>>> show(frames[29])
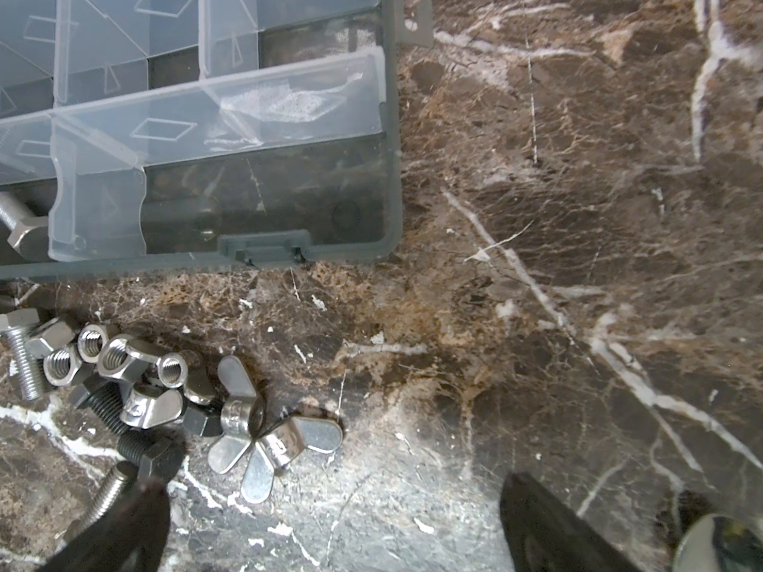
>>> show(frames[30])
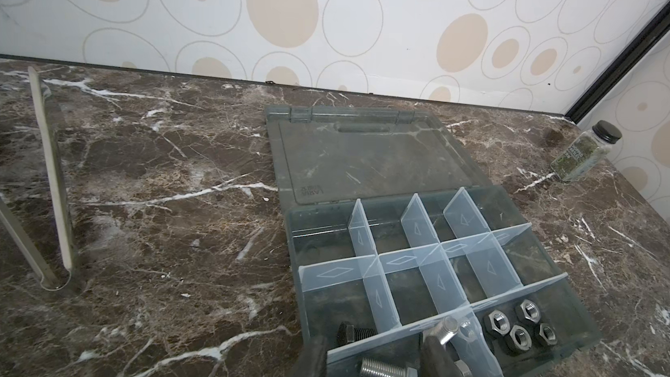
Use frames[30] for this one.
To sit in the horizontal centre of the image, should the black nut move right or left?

Left.

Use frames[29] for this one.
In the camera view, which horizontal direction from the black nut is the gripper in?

Right.

